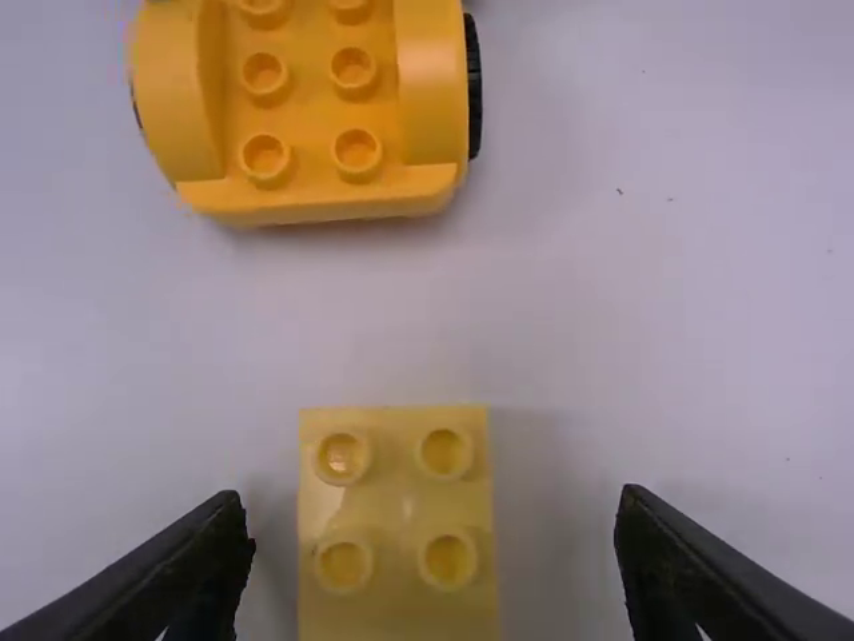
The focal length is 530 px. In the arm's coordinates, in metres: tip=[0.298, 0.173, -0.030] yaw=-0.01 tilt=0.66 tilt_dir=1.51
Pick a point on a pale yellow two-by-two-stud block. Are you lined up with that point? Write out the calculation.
Pale yellow two-by-two-stud block: at (396, 528)
Spot straight below the gripper: (432, 518)
Error right in the image: about -0.006 m
Error up in the image: about 0.000 m
Image right, in the arm's axes = (cos(yaw), sin(yaw)) = (cos(-0.01), sin(-0.01)) = (1.000, -0.010)
Image up, in the arm's axes = (-sin(yaw), cos(yaw)) = (0.010, 1.000)
Move = error right * image right + error up * image up = -0.006 * (1.000, -0.010) + 0.000 * (0.010, 1.000) = (-0.006, 0.000) m
New position = tip + move = (0.298, 0.173) + (-0.006, 0.000) = (0.292, 0.173) m
Distance to move = sqrt((-0.006)^2 + 0.000^2) = 0.006 m
Lined up (within 0.02 m)? 0.006 < 0.02, so yes
